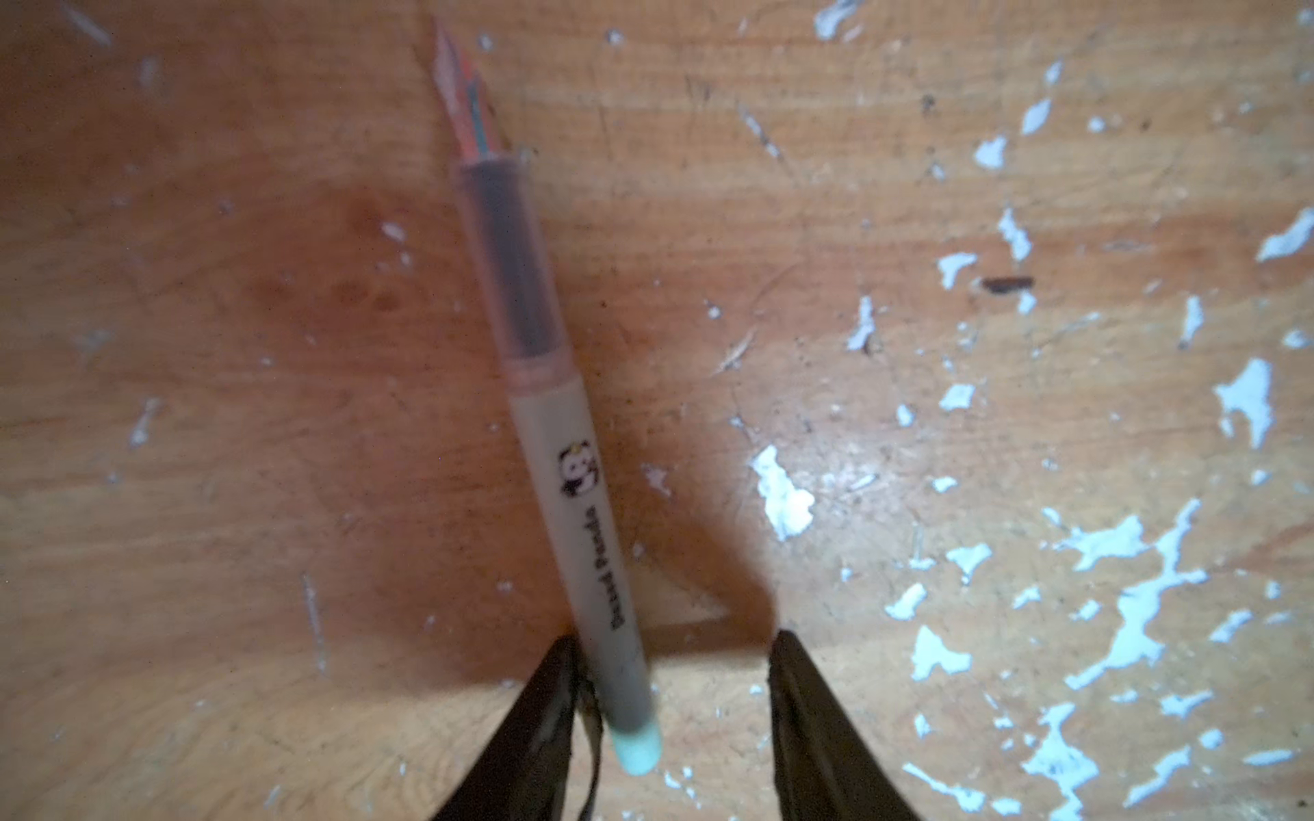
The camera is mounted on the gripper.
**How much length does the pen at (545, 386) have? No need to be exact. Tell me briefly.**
Roughly 0.13 meters at its longest.

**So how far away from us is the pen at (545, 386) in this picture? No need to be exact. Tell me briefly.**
Roughly 0.07 meters.

